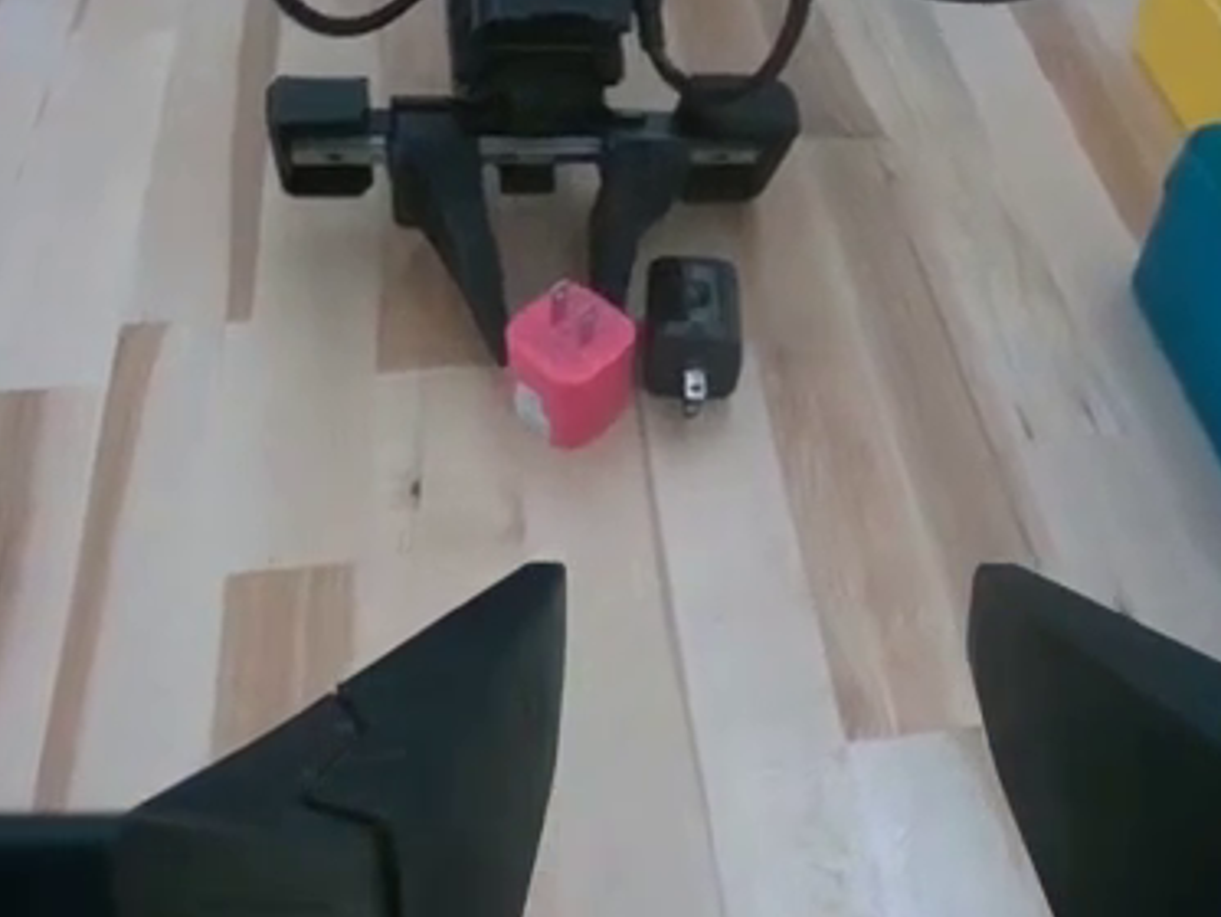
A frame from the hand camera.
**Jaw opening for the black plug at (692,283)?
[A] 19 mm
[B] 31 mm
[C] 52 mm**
B

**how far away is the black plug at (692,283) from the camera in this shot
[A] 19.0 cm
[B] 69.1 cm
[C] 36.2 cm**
C

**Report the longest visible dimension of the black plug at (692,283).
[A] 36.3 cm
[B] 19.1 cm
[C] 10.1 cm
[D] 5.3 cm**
D

